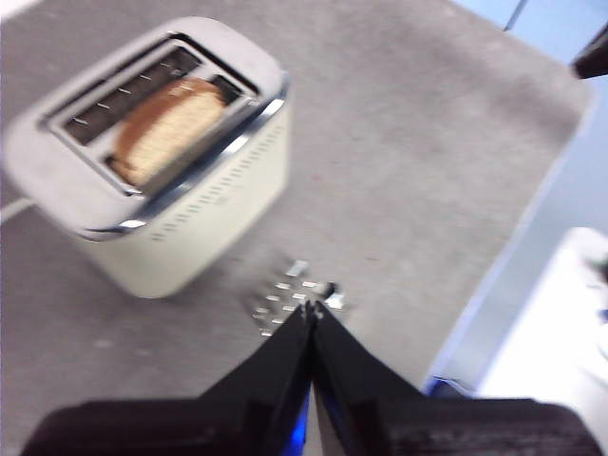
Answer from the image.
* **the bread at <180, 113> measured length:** 10.4 centimeters.
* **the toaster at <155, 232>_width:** 25.4 centimeters.
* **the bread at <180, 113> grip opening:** 5.0 centimeters.
